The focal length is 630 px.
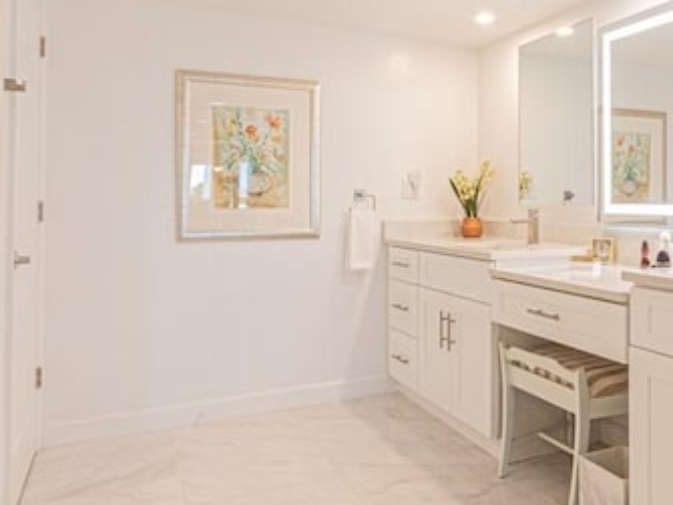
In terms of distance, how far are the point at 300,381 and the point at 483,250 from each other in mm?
1398

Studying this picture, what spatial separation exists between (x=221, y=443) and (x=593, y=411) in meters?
1.79

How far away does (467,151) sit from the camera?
3.82 metres

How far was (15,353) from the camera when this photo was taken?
97.7 inches

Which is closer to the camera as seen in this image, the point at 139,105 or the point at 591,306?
the point at 591,306

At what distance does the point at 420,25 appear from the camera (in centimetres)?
341

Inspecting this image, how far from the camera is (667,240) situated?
7.41ft

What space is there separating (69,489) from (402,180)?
219 centimetres

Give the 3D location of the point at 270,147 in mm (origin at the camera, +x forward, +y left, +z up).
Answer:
(3445, 330, 560)

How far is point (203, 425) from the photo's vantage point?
338 centimetres

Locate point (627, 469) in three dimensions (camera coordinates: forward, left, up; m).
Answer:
(1.91, -0.94, -0.70)

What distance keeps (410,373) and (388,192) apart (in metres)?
1.05

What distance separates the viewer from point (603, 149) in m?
2.74

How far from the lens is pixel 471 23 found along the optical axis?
10.9 feet

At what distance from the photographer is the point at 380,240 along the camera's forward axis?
144 inches

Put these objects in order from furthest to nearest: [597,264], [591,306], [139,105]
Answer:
[139,105], [597,264], [591,306]

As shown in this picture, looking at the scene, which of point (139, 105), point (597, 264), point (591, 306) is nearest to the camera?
point (591, 306)

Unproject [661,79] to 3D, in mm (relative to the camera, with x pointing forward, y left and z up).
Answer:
(2435, -1369, 730)

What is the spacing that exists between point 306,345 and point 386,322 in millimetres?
481

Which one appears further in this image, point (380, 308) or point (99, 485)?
point (380, 308)

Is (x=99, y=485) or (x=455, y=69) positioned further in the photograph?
(x=455, y=69)

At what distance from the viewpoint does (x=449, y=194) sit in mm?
3793

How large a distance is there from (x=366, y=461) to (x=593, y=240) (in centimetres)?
143
